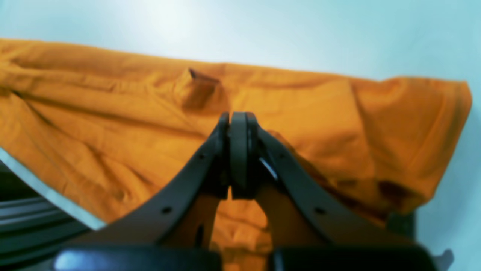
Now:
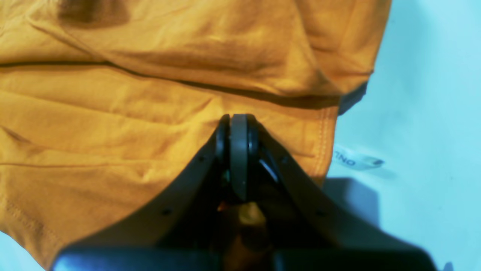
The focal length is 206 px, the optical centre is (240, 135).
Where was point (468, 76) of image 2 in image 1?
out of view
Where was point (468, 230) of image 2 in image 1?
out of view
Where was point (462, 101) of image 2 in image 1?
out of view
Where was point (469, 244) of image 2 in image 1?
out of view
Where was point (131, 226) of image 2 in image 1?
on the gripper
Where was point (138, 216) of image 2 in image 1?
on the gripper
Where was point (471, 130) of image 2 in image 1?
out of view
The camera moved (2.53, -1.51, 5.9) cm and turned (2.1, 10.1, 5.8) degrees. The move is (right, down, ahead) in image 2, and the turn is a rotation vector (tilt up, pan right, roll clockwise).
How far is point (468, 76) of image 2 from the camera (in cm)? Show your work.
Match in image 1: out of view, so can't triangulate
Estimated depth ≈ 11.4 cm
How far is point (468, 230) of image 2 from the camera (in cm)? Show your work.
Match in image 1: out of view, so can't triangulate
Estimated depth ≈ 10.6 cm
